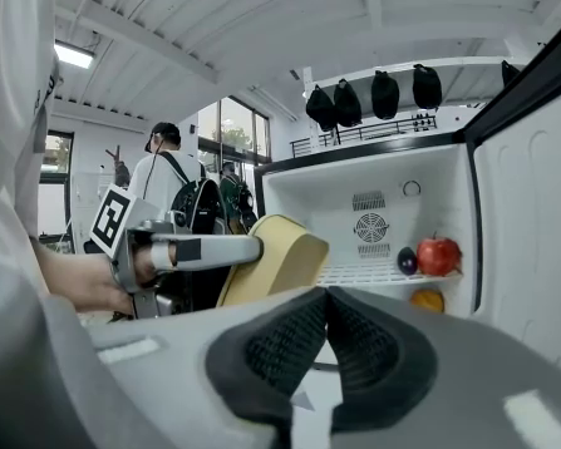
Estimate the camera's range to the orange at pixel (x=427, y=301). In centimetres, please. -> Somewhere near 37.8 cm.
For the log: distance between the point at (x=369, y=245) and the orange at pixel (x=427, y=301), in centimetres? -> Close to 21.5 cm.
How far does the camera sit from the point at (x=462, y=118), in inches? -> About 32.7 in from the camera.
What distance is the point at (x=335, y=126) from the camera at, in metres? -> Approximately 0.895 m.
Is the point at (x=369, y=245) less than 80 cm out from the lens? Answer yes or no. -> yes
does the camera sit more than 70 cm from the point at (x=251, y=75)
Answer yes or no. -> yes
